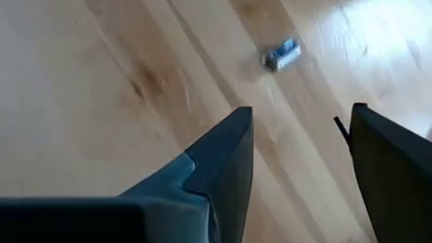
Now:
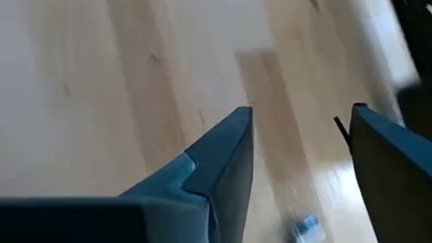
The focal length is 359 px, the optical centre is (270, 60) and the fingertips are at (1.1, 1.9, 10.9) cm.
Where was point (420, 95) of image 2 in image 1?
out of view
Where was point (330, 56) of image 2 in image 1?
out of view
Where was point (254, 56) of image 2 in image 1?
out of view
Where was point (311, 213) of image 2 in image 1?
[289, 37]
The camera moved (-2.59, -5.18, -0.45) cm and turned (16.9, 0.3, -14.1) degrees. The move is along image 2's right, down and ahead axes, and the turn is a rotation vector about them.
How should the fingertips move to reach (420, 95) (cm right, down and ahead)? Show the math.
In image 1: out of view, so can't triangulate
Estimated depth ≈ 33.6 cm
Right of the camera = (x - centre x) × depth / focal length = (420 - 270) × 33.6 / 359 = 14.0 cm
Down from the camera = (y - centre y) × depth / focal length = (95 - 60) × 33.6 / 359 = 3.3 cm
From the fingertips = (right, down, depth) - fingertips = (14.0, 3.3, 33.6) - (1.1, 1.9, 10.9) = (12.9, 1.4, 22.7) cm
Would the fingertips close on that exact spot? no
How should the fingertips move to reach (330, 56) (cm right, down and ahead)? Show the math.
In image 1: out of view, so can't triangulate
Estimated depth ≈ 35.3 cm
Right of the camera = (x - centre x) × depth / focal length = (330 - 270) × 35.3 / 359 = 5.9 cm
Down from the camera = (y - centre y) × depth / focal length = (56 - 60) × 35.3 / 359 = -0.4 cm
From the fingertips = (right, down, depth) - fingertips = (5.9, -0.4, 35.3) - (1.1, 1.9, 10.9) = (4.8, -2.3, 24.4) cm
Would the fingertips close on that exact spot? no
